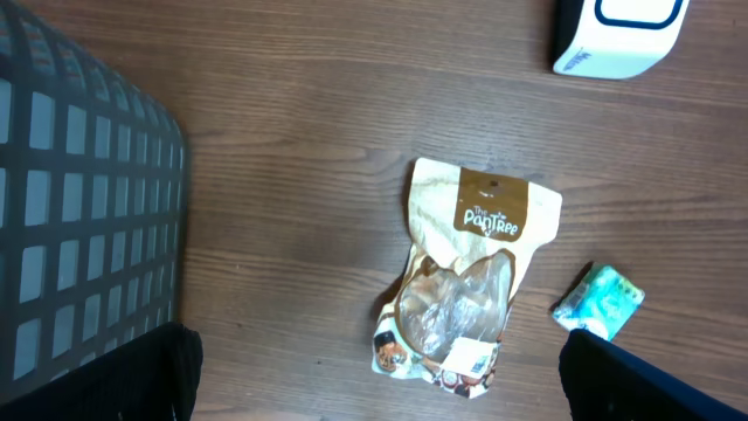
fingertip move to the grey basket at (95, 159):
Left: 16.7 cm / up: 0.1 cm / forward: 14.4 cm.
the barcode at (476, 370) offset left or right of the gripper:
Right: 9.9 cm.
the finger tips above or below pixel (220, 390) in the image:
Above.
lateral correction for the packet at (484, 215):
Right.
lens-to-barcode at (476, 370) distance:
37.2 cm.
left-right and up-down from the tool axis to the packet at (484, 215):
Right: 10.0 cm / down: 8.7 cm.
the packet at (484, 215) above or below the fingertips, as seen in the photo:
Above.
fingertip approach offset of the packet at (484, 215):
24.5 cm.
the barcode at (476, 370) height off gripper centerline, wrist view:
Down: 23.2 cm.
